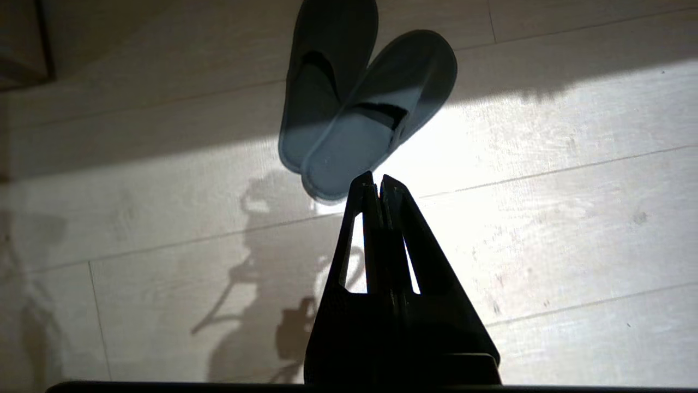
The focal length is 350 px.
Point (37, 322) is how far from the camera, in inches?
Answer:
Its depth is about 18.5 in.
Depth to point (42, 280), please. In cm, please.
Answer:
Its depth is about 47.0 cm.
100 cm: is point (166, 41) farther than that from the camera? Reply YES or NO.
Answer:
NO
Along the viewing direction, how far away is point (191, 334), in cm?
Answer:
About 47.7 cm.
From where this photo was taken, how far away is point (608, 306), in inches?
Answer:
Its depth is about 19.8 in.
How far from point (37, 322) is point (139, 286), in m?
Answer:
Roughly 0.143 m in a straight line.
